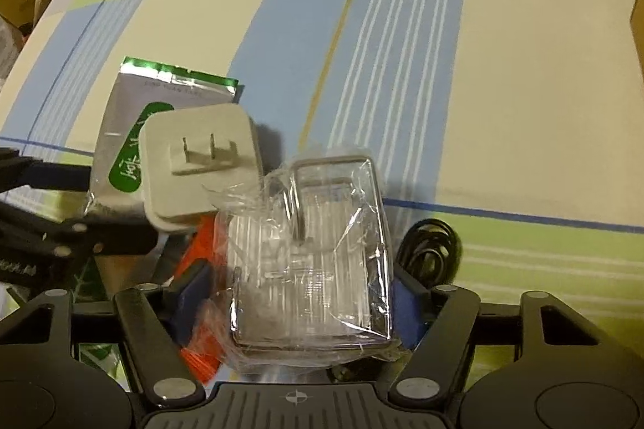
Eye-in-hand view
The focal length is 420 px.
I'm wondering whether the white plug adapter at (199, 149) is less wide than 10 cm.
yes
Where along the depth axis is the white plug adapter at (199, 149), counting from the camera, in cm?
20.0
